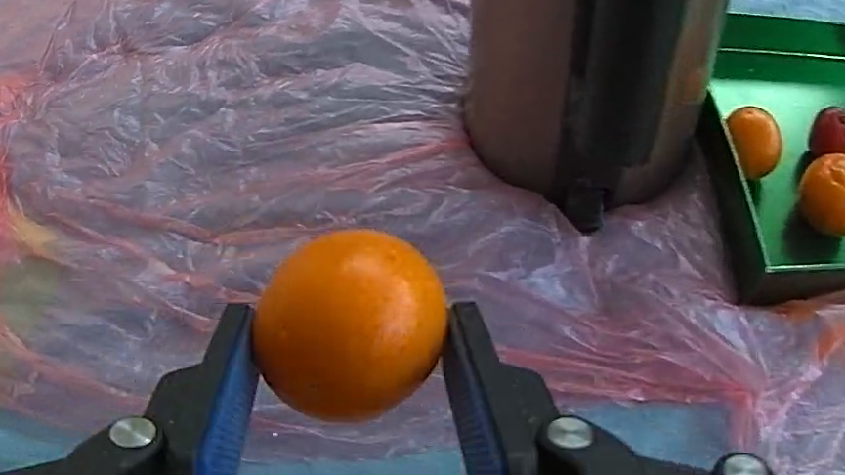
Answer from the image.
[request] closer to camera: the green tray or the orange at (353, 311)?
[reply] the orange
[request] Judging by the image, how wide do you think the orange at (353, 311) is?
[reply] 34 millimeters
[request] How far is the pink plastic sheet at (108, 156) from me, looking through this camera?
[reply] 382 millimeters
